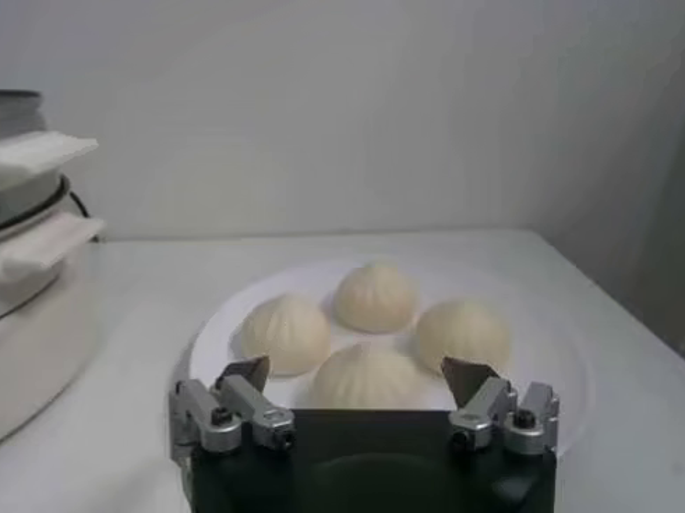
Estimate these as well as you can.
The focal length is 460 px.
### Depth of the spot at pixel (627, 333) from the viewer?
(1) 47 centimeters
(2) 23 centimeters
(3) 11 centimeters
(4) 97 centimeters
(1)

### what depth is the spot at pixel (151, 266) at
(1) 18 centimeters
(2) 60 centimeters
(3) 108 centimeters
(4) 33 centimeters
(2)

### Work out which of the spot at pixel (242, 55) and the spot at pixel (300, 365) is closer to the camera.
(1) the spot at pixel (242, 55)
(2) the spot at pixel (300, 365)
(2)

